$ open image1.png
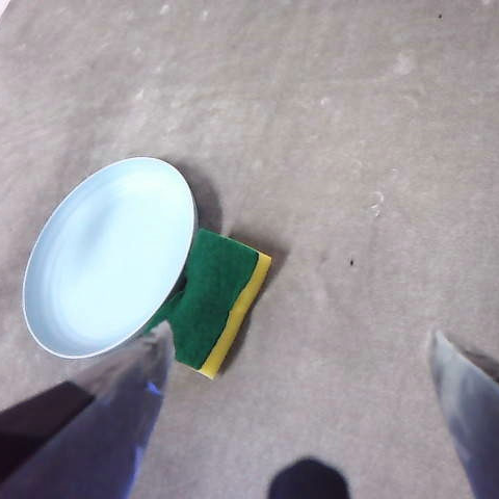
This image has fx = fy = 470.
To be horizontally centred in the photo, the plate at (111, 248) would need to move right.
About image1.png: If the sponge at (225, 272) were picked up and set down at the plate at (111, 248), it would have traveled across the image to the left.
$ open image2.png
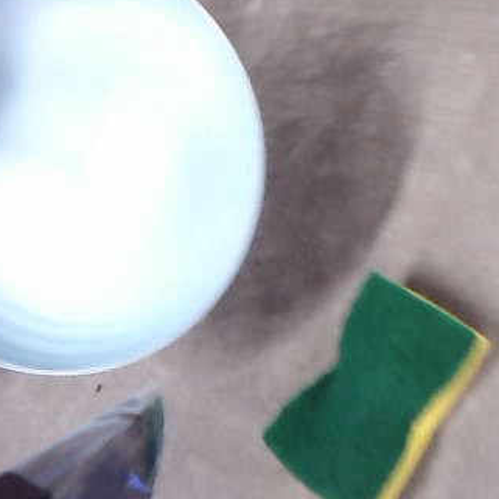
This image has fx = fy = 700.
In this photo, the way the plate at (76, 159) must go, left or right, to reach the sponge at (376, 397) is right.
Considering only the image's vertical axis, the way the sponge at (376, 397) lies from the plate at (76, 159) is down.
